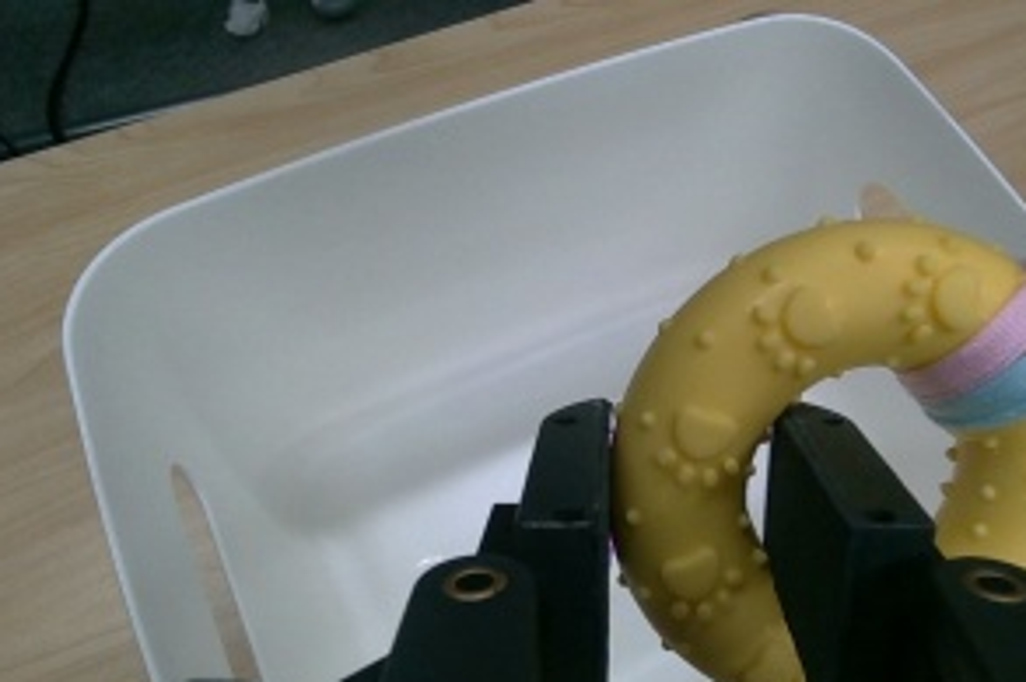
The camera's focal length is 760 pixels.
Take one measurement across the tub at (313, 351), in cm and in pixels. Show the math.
True size ≈ 25.7 cm
Edge pixels: (110, 531), (889, 54)
Size in the image = √((889 − 110)² + (531 − 54)²) = 913 px
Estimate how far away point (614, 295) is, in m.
0.352
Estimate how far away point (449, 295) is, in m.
0.295
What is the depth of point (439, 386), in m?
0.333
